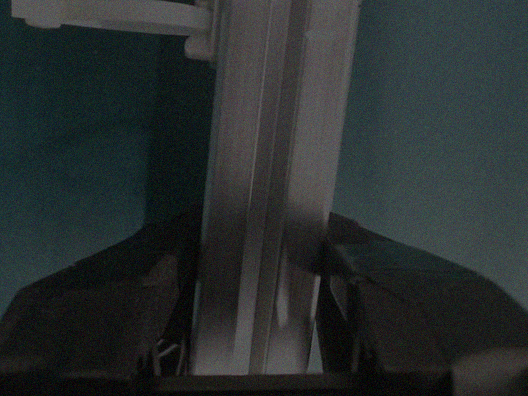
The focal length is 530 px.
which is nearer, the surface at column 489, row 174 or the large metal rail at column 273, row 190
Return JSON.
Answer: {"estimate": "large metal rail at column 273, row 190"}
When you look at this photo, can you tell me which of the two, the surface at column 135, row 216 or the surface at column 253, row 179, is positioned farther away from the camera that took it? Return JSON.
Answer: {"estimate": "surface at column 135, row 216"}
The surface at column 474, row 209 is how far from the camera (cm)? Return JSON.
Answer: {"estimate_cm": 17.3}
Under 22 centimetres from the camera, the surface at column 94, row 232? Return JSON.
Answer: {"estimate": true}
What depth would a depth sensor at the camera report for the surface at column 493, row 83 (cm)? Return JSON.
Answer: {"estimate_cm": 16.9}
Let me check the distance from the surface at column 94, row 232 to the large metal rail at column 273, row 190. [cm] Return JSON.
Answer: {"estimate_cm": 7.4}
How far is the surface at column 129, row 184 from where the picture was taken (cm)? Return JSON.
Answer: {"estimate_cm": 16.2}
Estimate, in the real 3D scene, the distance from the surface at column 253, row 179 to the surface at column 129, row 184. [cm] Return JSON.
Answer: {"estimate_cm": 5.9}
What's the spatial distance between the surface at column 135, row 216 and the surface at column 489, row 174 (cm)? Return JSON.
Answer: {"estimate_cm": 11.6}
